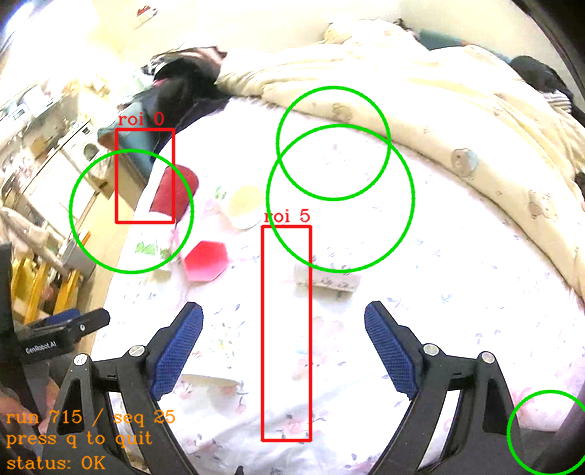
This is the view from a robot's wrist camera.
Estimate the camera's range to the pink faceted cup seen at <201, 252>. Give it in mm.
277 mm
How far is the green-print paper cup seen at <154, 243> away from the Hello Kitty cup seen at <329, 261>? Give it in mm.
248 mm
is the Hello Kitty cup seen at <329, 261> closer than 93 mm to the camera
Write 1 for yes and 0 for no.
0
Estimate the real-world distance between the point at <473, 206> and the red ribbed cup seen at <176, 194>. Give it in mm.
511 mm
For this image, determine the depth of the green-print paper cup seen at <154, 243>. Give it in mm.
294 mm
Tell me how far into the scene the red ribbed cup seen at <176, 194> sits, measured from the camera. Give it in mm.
385 mm
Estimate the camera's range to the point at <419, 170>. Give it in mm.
314 mm
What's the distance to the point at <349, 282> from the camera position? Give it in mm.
224 mm
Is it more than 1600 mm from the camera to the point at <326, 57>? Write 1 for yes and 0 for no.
0
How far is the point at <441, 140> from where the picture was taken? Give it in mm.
273 mm
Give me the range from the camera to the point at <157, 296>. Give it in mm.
310 mm
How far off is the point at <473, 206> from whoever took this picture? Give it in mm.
248 mm
